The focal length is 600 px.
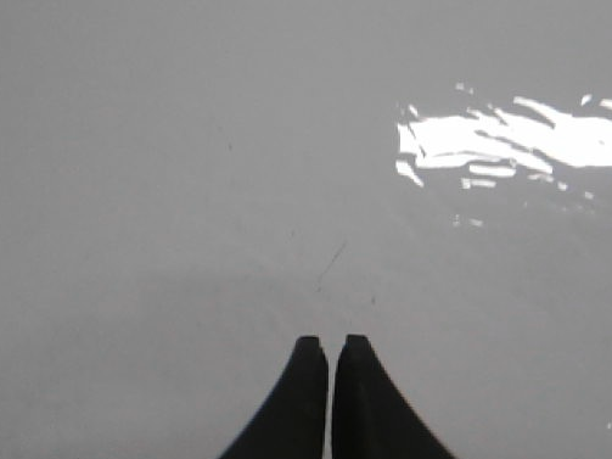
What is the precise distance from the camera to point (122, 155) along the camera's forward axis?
9.40 inches

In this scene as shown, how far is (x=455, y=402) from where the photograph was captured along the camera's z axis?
7.96 inches

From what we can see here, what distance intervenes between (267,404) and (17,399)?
166 mm

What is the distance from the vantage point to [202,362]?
215mm

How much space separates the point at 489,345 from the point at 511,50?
0.115 m

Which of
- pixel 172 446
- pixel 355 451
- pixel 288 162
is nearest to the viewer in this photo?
pixel 355 451

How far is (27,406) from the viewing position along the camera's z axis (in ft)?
0.715

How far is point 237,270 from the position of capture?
0.222 metres

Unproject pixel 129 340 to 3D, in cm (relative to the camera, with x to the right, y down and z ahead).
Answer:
(-6.3, 3.9, 22.0)

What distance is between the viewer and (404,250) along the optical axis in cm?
21.7

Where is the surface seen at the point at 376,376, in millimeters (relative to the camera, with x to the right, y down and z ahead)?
(11, 23, 96)

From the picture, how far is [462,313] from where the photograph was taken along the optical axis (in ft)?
0.686

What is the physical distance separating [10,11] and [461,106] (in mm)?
194

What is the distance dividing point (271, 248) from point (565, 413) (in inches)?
4.49

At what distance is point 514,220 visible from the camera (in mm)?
215

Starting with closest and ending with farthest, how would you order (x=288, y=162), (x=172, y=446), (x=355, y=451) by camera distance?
(x=355, y=451), (x=172, y=446), (x=288, y=162)

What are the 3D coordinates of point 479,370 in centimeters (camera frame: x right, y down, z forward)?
(5.9, 4.8, 20.4)

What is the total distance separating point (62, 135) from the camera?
0.244 metres

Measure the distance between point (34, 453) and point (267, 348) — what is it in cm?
8.6

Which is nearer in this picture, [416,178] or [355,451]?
[355,451]

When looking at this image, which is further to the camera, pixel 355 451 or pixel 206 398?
pixel 206 398

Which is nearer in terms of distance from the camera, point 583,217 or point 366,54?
point 583,217

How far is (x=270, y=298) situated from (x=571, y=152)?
0.405 feet
